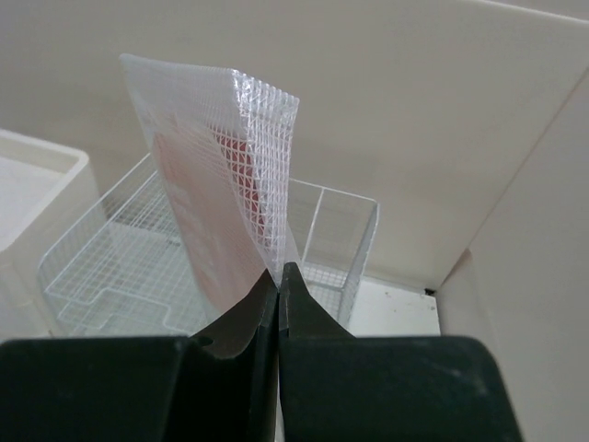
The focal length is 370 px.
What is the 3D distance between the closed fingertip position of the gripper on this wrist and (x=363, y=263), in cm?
44.2

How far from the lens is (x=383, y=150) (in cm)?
62.2

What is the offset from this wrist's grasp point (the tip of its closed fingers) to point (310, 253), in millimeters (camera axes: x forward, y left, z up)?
(641, -36, -46)

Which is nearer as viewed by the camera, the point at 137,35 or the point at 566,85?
the point at 566,85

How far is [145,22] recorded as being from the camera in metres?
0.547

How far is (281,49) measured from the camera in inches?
21.28

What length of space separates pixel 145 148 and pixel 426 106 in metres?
0.516

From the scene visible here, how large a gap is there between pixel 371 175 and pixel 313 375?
0.648 meters

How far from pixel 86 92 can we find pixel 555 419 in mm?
847

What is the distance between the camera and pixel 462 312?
0.688m

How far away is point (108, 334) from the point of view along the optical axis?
626 millimetres

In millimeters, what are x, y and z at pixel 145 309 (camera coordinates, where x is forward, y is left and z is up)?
(673, 280, -160)

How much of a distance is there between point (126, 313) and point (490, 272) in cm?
65.1

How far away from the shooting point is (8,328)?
51.2cm

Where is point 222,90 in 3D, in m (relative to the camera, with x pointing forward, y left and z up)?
(0.121, 0.025, 0.044)

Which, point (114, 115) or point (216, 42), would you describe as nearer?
point (216, 42)

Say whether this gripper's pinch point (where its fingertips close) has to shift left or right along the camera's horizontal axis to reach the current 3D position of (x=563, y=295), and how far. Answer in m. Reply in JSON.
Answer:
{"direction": "right", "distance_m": 0.333}

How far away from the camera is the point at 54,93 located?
65.7cm

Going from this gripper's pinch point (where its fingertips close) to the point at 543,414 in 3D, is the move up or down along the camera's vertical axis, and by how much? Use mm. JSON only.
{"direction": "down", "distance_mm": 210}

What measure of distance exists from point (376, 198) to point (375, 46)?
0.889ft

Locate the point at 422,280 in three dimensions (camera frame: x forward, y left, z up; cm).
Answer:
(81.7, -28.5, -12.8)

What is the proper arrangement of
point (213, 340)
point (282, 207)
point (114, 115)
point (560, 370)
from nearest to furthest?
point (213, 340), point (282, 207), point (560, 370), point (114, 115)

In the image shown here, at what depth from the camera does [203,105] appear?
0.438 feet

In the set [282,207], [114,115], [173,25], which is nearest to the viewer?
[282,207]

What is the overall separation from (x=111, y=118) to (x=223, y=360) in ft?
2.438

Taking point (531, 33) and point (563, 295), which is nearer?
point (563, 295)

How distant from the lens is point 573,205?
1.505ft
